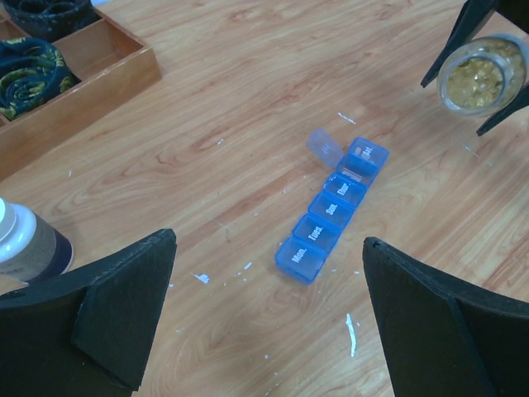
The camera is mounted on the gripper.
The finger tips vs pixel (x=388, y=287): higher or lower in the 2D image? Higher.
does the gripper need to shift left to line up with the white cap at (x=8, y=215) Yes.
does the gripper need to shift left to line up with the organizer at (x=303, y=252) No.
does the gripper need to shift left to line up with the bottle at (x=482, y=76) No.
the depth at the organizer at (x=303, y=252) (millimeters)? 275
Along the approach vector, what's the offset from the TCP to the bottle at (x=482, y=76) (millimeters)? 110
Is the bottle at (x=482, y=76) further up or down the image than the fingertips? Up.
